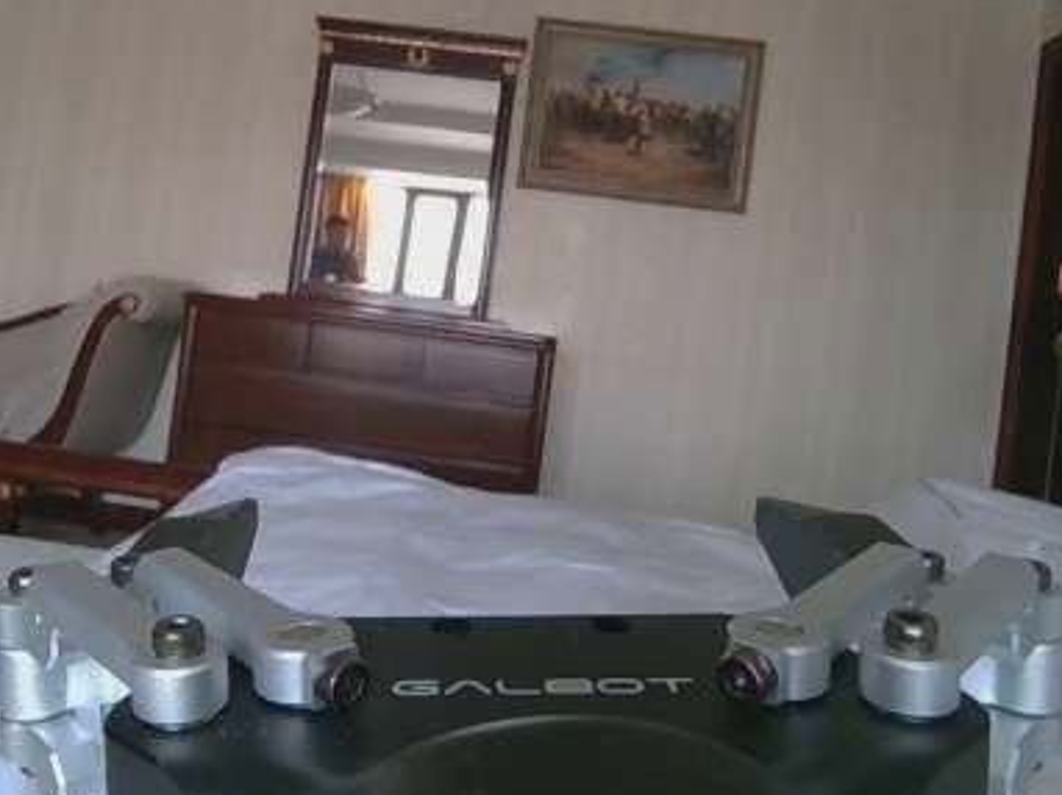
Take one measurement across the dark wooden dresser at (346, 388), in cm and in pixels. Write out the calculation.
Physical span ≈ 109.6 cm
Endpoints: (178, 375), (547, 405)
Span in pixels = √((547 − 178)² + (405 − 375)²) = 370 px
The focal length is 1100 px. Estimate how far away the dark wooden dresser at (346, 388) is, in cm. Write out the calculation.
Distance from the camera = focal length × physical span ÷ span in pixels = 1100 × 109.6 ÷ 370 = 325.8 cm
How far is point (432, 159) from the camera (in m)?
3.653
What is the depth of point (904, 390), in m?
3.569
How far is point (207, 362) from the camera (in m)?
3.257
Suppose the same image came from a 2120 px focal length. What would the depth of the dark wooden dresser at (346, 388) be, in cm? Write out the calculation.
Distance from the camera = focal length × physical span ÷ span in pixels = 2120 × 109.6 ÷ 370 = 628.0 cm
